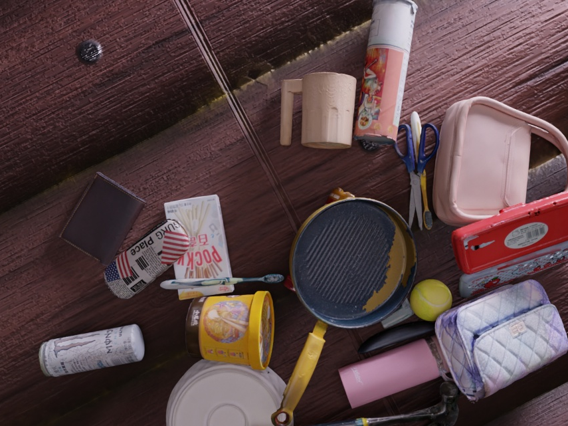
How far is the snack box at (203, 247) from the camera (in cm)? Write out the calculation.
Opposite edges: (190, 197), (207, 295)
Actual size across the line of sight ≈ 15.7 cm
Size in pixels = sqrt((207 - 190)^2 + (295 - 197)^2) = 99 px
Focal length ≈ 610 px
Distance from the camera = focal length * actual size / size in pixels = 610 * 15.7 / 99 = 96.7 cm
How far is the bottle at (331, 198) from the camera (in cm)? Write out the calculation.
Opposite edges: (344, 190), (284, 286)
Actual size across the line of sight ≈ 17.7 cm
Size in pixels = sqrt((344 - 284)^2 + (286 - 190)^2) = 113 px
Distance from the camera = focal length * actual size / size in pixels = 610 * 17.7 / 113 = 95.5 cm
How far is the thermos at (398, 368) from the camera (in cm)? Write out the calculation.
Opposite edges: (344, 389), (440, 354)
Actual size across the line of sight ≈ 15.9 cm
Size in pixels = sqrt((440 - 344)^2 + (389 - 354)^2) = 102 px
Distance from the camera = focal length * actual size / size in pixels = 610 * 15.9 / 102 = 95.1 cm
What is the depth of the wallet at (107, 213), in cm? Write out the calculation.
Opposite edges: (122, 185), (82, 251)
Actual size across the line of sight ≈ 12.2 cm
Size in pixels = sqrt((122 - 82)^2 + (251 - 185)^2) = 77 px
Distance from the camera = focal length * actual size / size in pixels = 610 * 12.2 / 77 = 96.6 cm
